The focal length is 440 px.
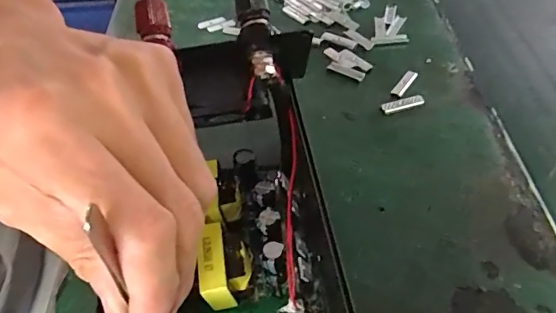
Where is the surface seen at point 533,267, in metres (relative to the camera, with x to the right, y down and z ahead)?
(0.135, 0.059, 0.231)

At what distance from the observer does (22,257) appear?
0.365 m

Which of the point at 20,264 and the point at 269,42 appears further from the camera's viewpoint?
the point at 20,264

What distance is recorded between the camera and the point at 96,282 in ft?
0.504

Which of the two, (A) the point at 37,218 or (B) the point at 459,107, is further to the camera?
(B) the point at 459,107

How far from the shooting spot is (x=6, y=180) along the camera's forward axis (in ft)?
0.485

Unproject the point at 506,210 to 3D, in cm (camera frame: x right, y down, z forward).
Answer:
(13.1, 3.1, 25.2)

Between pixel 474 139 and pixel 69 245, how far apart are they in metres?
0.249

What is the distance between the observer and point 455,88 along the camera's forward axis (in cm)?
32.2

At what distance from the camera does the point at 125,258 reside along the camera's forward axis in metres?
0.126

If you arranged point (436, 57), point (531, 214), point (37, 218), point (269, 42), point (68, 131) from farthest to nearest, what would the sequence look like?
point (436, 57) > point (531, 214) > point (269, 42) > point (37, 218) > point (68, 131)

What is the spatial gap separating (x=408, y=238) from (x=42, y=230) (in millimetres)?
185

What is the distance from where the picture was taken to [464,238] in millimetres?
244

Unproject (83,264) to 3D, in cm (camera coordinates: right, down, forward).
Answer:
(-6.8, 3.8, 15.4)

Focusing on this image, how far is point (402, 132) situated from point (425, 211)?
63 mm

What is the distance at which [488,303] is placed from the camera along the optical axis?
0.728 feet

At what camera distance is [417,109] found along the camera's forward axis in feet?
1.019

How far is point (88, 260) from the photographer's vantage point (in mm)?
153

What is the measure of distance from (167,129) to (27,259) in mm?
290

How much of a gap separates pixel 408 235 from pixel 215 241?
4.44 inches

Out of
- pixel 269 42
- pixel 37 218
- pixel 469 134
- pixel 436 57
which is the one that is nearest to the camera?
pixel 37 218

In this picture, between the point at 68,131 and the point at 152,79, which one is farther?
the point at 152,79

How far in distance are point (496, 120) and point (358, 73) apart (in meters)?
0.104
